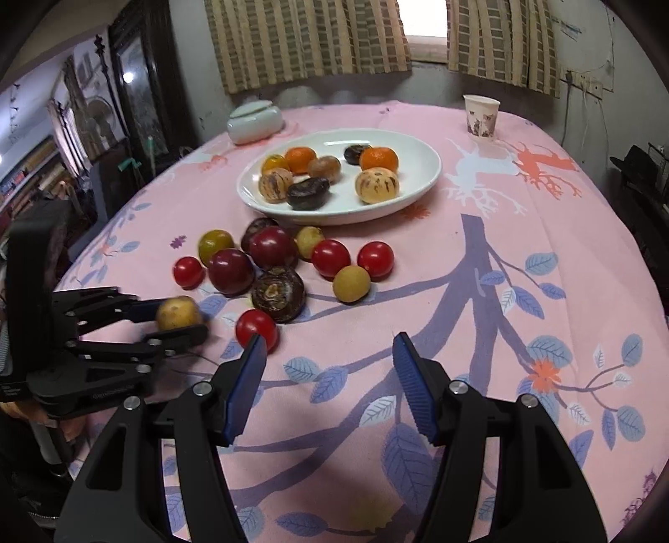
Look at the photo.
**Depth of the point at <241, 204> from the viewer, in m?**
0.325 m.

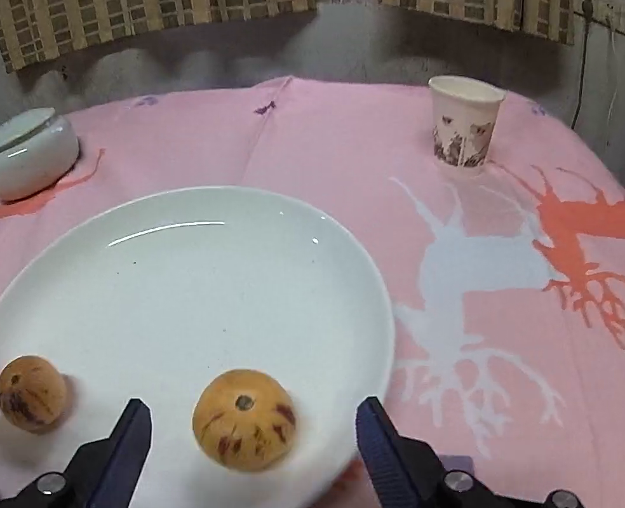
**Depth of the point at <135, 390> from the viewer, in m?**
0.191 m.

